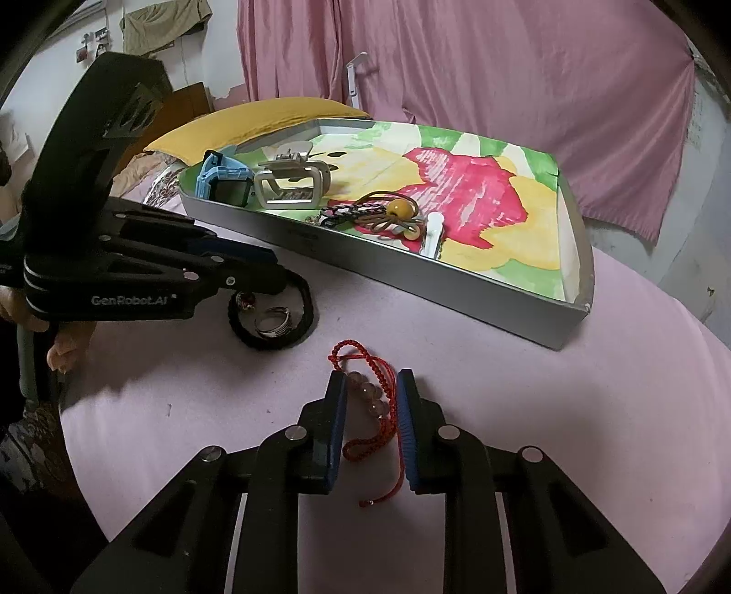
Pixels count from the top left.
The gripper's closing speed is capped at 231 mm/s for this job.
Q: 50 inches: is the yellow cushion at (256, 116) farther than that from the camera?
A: No.
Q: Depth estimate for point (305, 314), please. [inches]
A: 5.9 inches.
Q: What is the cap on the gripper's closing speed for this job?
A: 231 mm/s
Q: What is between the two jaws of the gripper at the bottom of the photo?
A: A red cord bracelet with beads
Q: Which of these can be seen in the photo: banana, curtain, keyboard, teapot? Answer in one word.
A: Curtain
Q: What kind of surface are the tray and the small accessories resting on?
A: They are on a table with a plain, pale pinkish surface.
